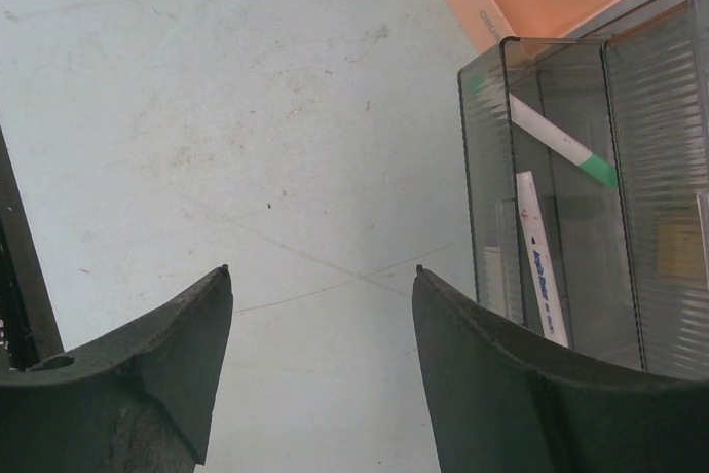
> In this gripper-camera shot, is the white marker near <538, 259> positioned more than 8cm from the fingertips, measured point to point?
yes
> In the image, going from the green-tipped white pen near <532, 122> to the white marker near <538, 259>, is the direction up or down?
down
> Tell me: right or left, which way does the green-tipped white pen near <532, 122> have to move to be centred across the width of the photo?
left
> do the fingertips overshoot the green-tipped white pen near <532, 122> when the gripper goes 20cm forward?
yes
